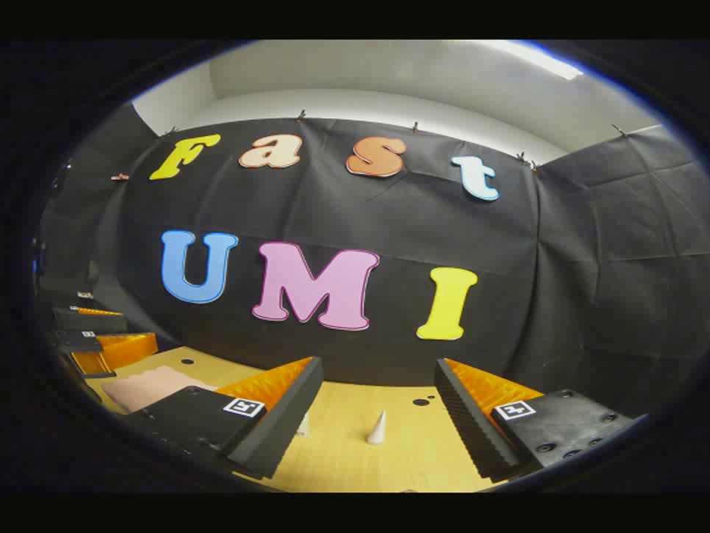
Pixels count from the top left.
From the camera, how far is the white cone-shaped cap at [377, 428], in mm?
376

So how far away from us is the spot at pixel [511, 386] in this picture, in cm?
7.7

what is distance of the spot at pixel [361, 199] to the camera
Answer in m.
0.684

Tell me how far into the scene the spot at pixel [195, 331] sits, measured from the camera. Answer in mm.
661

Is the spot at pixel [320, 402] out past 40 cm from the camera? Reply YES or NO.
YES

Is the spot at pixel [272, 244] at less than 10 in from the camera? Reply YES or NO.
NO

